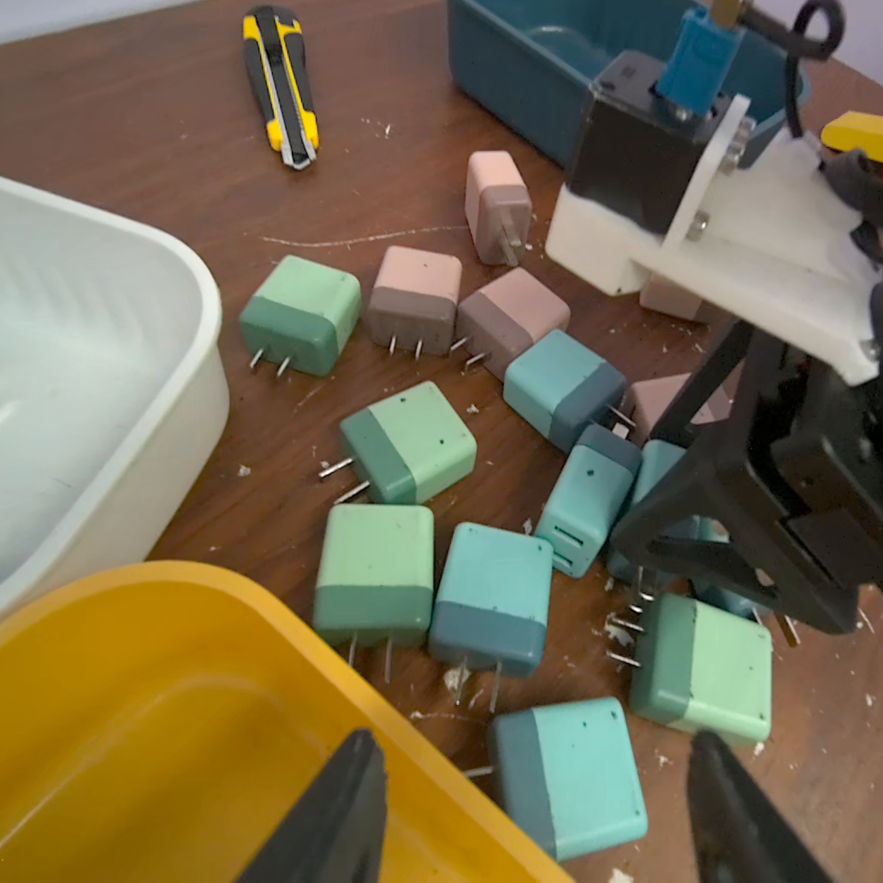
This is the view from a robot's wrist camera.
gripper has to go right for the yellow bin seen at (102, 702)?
No

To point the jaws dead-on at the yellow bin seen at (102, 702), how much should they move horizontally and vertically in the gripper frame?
Left by 0.135 metres, down by 0.071 metres.

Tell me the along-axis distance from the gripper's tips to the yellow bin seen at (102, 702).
Approximately 0.063 metres.

